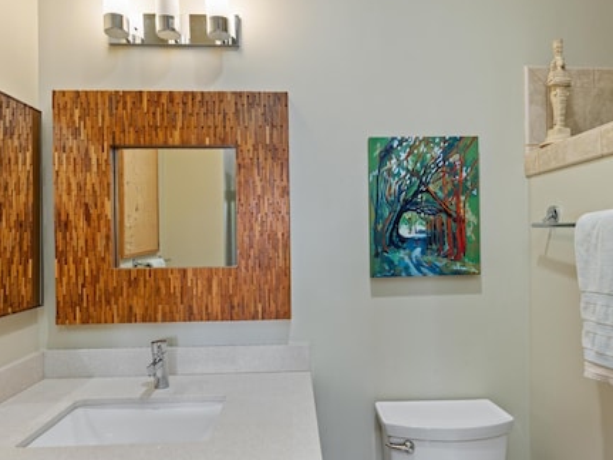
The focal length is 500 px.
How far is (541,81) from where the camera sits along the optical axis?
5.92 feet

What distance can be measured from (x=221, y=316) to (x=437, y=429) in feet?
2.58

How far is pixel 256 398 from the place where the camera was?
4.87ft

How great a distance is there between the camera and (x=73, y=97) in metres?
1.71

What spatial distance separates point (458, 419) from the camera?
161 centimetres

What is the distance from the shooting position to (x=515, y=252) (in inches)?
71.0

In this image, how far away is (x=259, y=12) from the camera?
178 cm

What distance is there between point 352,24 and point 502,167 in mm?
745

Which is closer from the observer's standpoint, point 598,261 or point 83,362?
point 598,261

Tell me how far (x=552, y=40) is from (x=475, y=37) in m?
0.28

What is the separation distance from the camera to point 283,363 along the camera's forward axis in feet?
5.74

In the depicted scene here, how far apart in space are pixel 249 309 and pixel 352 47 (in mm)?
991

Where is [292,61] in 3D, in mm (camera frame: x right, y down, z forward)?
(-49, -593, 1783)

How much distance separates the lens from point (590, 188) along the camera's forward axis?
4.63 ft

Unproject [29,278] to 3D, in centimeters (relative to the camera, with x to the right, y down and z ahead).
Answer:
(-90, 16, 165)

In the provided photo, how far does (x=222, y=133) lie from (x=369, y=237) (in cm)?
62

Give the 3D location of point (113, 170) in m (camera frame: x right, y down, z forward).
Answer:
(-0.66, -0.20, 1.72)

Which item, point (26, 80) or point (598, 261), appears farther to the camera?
point (26, 80)

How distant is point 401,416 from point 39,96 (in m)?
1.65

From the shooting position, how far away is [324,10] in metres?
1.79
